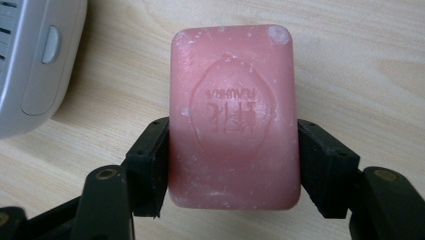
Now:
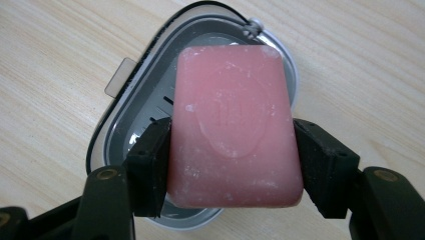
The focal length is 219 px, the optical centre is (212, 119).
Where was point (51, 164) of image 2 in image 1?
out of view
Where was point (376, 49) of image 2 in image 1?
out of view
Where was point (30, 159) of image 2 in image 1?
out of view
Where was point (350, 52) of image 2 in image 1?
out of view
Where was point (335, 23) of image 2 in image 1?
out of view
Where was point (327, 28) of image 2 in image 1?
out of view
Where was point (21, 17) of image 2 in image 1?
out of view
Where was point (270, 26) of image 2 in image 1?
out of view
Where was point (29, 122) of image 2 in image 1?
out of view
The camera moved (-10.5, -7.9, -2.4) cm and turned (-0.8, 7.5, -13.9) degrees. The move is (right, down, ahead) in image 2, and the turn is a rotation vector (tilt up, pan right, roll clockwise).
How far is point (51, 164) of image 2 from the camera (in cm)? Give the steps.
Same point in image 1: out of view, so can't triangulate
Depth ~ 18.2 cm
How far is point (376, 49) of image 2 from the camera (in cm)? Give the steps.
Same point in image 1: out of view, so can't triangulate
Depth ~ 16.3 cm
